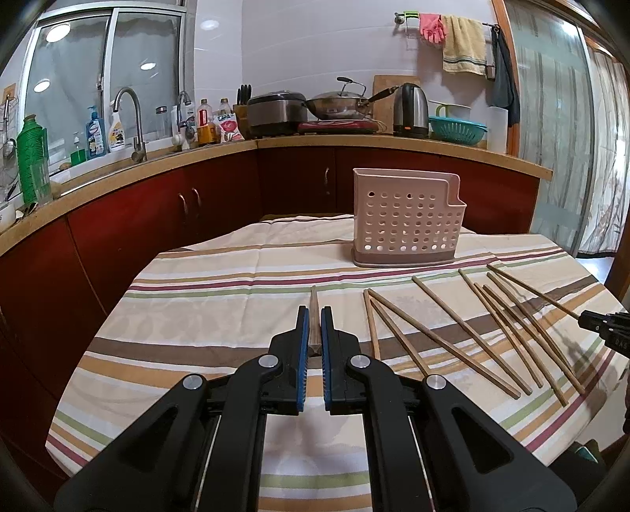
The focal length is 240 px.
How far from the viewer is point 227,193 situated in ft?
2.785

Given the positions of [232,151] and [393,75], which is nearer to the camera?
[232,151]

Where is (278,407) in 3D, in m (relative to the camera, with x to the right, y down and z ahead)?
(-0.011, 0.045, 0.061)

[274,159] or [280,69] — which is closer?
[274,159]

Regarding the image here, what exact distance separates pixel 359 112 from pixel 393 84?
363 mm

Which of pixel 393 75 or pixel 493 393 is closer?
pixel 493 393

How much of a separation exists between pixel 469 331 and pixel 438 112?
3.322 ft

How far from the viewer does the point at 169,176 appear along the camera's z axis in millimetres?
608

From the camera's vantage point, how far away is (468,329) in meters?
0.241

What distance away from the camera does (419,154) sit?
67.8 centimetres

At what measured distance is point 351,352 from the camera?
84 mm

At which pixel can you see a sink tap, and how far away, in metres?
(138, 123), 0.765 metres

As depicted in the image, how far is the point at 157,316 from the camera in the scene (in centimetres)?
28.3

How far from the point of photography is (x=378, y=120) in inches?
43.57

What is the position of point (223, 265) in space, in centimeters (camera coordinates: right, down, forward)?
(-15.8, 1.9, 39.9)

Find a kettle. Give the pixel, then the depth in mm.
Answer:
[412, 110], 736 mm

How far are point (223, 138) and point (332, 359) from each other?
4.018 ft

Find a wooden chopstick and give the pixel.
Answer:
(313, 310)

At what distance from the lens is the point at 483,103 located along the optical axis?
33.27 inches

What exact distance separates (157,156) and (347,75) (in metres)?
1.137
